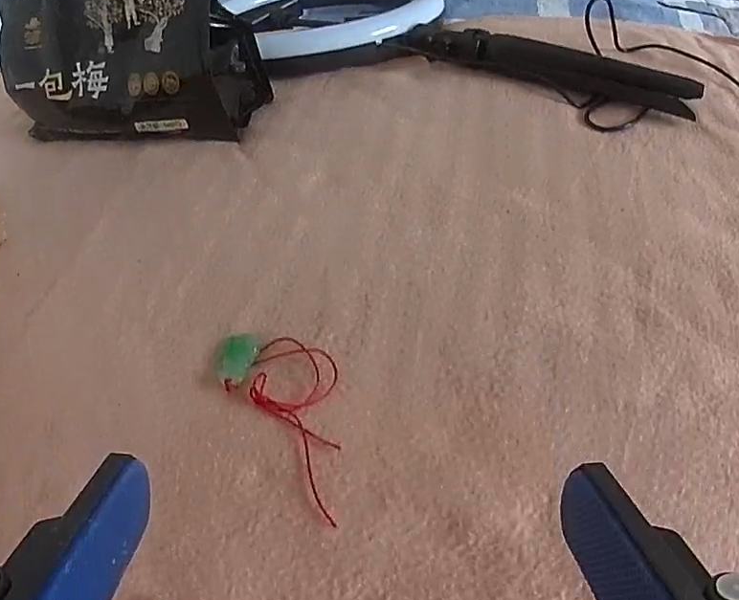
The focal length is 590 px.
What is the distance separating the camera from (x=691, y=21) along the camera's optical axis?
510 mm

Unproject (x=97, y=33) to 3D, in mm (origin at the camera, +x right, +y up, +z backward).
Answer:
(-204, 203, -379)

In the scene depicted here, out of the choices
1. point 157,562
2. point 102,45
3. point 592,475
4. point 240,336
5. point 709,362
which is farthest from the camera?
point 102,45

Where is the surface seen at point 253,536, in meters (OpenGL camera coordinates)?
(-0.042, -0.088, -0.203)

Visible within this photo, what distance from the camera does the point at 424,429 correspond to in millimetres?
226

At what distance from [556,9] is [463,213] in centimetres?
37.0

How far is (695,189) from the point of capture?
1.008 ft

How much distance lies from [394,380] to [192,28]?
0.270 m

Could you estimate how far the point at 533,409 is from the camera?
0.226m

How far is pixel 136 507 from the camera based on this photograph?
10.5 cm

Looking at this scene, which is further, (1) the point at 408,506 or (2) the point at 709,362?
(2) the point at 709,362

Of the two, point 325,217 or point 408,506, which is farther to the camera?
point 325,217

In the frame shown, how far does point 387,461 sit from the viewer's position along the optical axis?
21.8 cm

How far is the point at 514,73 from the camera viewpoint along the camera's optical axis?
1.339 feet

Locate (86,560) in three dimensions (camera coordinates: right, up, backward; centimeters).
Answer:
(-4.6, -4.3, -8.2)

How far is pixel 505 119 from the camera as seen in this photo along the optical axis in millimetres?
377

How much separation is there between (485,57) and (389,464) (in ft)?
1.067

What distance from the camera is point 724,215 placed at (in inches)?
11.39

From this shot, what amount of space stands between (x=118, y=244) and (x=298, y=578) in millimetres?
232

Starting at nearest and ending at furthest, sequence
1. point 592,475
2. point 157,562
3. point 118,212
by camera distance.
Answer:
point 592,475
point 157,562
point 118,212

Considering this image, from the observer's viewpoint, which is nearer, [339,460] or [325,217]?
[339,460]

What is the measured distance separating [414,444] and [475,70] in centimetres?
31.9

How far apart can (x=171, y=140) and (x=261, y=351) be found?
9.07 inches
